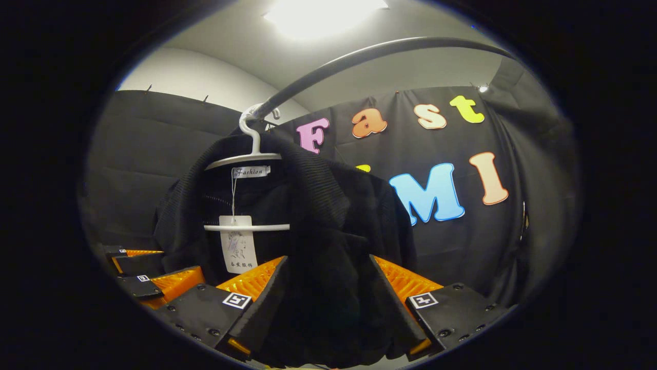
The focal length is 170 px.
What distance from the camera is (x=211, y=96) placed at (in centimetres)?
107.3

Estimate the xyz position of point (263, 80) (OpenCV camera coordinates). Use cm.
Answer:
(-87.9, -161.1, 160.8)

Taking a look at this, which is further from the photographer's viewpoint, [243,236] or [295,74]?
[295,74]

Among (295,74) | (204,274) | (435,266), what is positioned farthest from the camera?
(295,74)

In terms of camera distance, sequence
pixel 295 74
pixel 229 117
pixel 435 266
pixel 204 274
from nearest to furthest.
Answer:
pixel 204 274 → pixel 435 266 → pixel 229 117 → pixel 295 74

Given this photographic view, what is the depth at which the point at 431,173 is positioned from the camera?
27.54 inches

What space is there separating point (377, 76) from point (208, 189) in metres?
2.435

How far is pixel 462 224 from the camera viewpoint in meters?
0.580

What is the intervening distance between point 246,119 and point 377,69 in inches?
88.82

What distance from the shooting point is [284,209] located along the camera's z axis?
192mm

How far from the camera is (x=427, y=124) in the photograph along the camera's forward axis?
75.2 centimetres

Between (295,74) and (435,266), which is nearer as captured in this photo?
(435,266)

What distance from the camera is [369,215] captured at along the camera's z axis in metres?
0.187

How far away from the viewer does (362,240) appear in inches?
6.72

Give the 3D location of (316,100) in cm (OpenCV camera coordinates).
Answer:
(-20.1, -151.1, 218.6)

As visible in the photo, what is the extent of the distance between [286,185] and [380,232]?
132mm

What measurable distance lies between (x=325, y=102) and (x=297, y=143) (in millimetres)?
1606

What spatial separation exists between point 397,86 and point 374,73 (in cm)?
44.0

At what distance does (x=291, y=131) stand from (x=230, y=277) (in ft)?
3.922

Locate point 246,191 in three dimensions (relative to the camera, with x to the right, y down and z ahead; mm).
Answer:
(-107, 4, 193)

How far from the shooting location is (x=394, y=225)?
0.198 metres

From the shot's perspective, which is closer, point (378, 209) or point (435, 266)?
point (378, 209)

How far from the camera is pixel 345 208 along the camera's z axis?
0.181 metres
